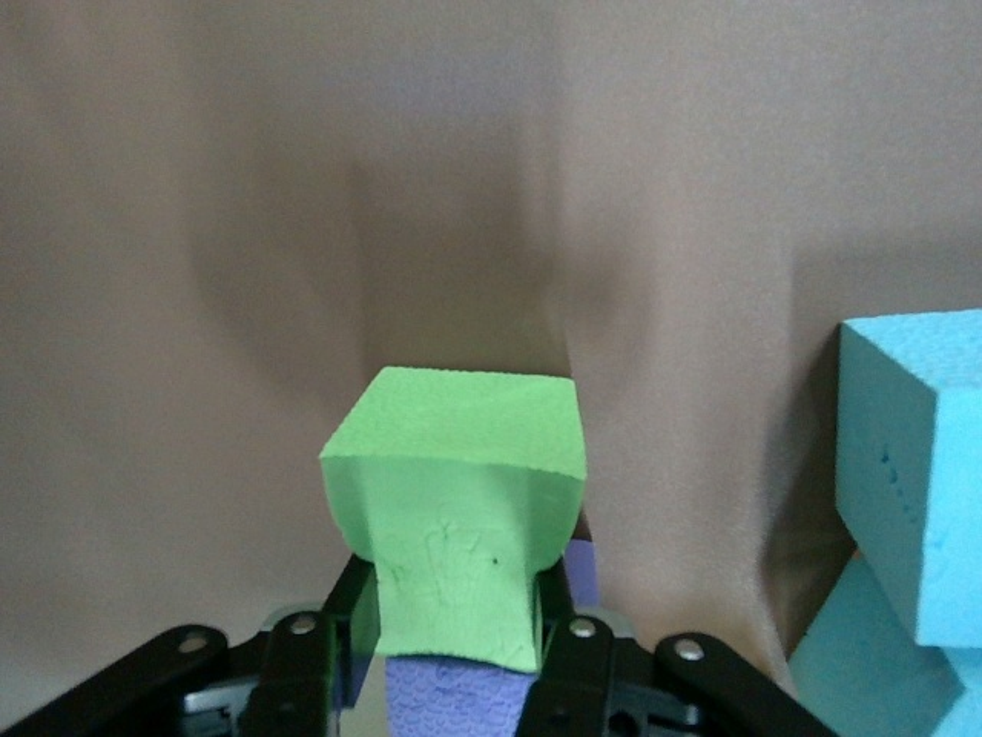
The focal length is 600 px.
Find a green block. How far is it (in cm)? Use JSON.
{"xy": [454, 469], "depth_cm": 13.3}
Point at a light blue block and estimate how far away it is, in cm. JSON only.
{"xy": [867, 682], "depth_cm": 16.3}
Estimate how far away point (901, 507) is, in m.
0.14
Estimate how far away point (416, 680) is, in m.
0.16
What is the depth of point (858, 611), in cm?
17.7
